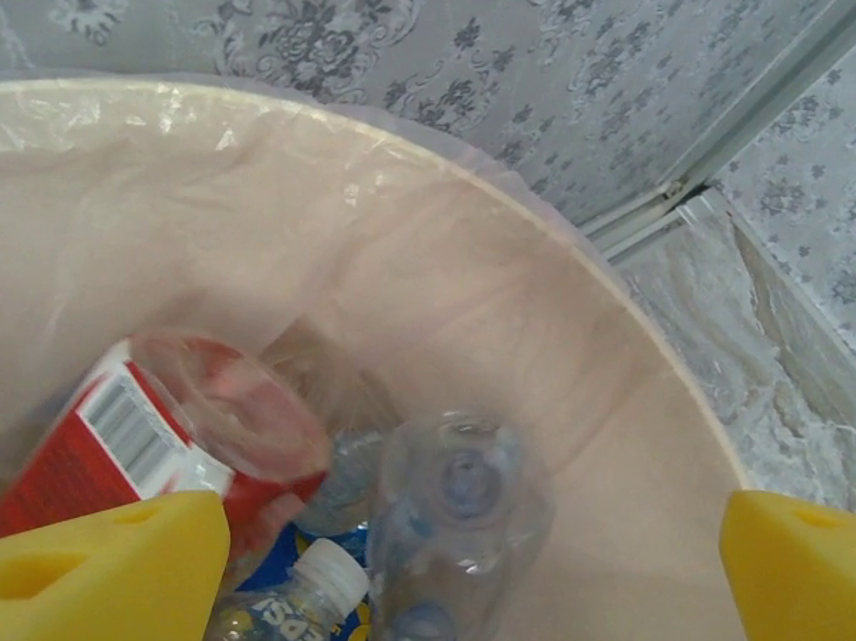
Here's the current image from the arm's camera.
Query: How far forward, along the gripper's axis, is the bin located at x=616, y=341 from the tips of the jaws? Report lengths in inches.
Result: 2.3
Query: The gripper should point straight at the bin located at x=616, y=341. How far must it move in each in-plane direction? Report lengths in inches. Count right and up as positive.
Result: 1.5, 0.1
